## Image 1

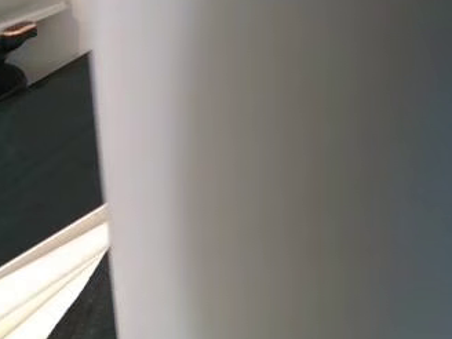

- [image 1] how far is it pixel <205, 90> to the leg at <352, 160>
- around 1.6 cm
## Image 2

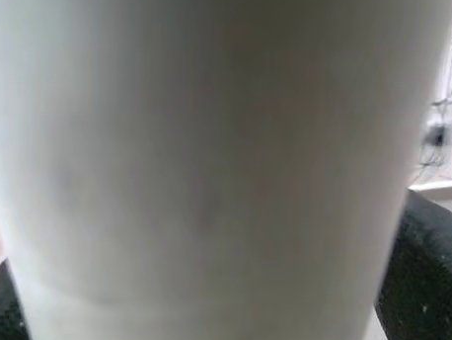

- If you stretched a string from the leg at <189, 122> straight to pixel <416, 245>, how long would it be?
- around 4.8 cm
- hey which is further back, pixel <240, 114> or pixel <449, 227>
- pixel <449, 227>
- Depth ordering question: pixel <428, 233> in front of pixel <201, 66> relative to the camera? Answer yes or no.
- no
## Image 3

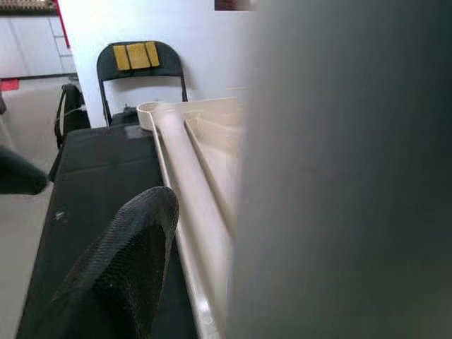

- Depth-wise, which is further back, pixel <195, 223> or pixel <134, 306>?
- pixel <195, 223>
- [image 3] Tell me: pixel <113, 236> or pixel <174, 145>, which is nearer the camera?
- pixel <113, 236>
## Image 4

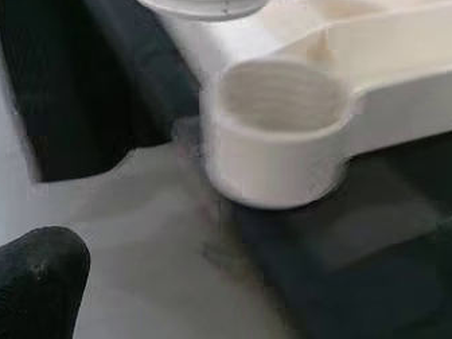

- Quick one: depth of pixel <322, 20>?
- around 24.7 cm
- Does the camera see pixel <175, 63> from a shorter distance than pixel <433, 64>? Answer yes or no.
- no
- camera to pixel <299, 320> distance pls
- around 17.4 cm
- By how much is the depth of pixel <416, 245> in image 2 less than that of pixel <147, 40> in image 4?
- 25.0 cm
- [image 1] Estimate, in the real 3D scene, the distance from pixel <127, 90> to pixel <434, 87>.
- around 3.1 cm
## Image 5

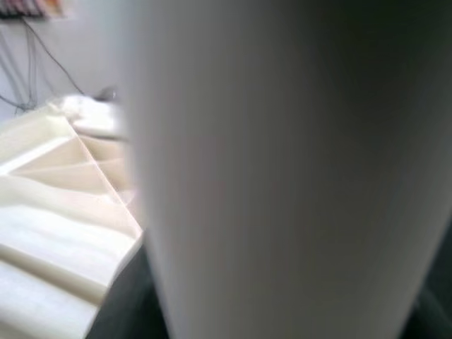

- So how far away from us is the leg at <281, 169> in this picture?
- around 4.8 cm
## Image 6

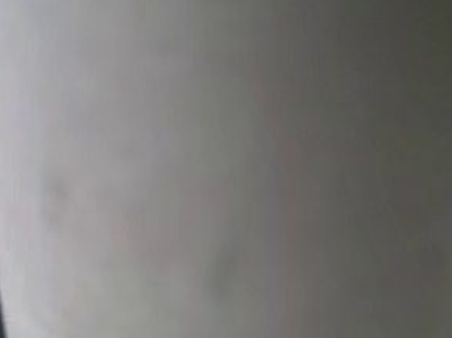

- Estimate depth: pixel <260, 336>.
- around 5.7 cm
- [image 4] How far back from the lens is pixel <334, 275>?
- around 17.9 cm
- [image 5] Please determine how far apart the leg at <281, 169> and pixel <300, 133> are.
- around 0.7 cm
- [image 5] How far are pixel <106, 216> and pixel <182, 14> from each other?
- around 19.2 cm
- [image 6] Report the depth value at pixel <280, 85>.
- around 4.8 cm
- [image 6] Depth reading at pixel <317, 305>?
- around 5.6 cm
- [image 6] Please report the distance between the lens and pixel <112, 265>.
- around 5.5 cm
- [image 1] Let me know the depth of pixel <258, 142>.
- around 5.5 cm
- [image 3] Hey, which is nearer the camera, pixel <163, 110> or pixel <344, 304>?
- pixel <344, 304>
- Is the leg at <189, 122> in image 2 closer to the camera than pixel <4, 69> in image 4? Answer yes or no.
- yes
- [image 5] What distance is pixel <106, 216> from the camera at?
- around 20.7 cm
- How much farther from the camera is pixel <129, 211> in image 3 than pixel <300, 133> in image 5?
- 3.3 cm
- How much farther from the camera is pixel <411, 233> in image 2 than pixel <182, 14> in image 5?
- 2.3 cm
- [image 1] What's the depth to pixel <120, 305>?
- around 6.6 cm
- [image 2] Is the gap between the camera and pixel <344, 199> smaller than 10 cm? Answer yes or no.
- yes
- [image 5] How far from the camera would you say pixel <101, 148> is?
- around 29.7 cm
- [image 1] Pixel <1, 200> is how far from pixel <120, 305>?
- around 54.8 cm
